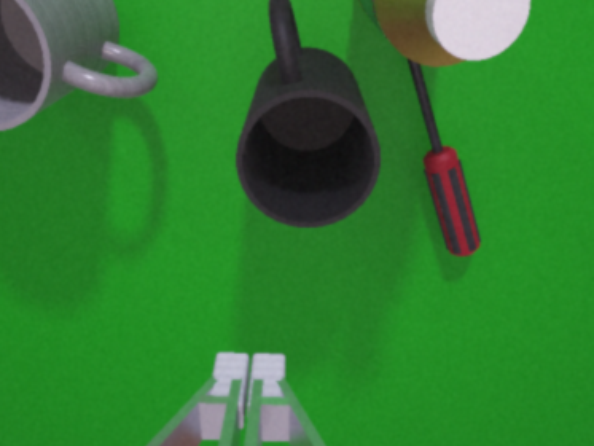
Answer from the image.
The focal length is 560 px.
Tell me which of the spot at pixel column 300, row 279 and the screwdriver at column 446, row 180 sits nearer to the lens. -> The screwdriver at column 446, row 180.
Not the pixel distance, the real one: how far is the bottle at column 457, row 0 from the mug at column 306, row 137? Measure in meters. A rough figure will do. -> Approximately 0.19 m.
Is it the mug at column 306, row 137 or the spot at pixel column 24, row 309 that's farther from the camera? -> The spot at pixel column 24, row 309.
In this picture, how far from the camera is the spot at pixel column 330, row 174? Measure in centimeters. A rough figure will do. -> Approximately 32 cm.
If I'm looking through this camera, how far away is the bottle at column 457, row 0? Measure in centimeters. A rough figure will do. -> Approximately 18 cm.
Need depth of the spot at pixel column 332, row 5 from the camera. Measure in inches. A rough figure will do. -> Approximately 13 in.
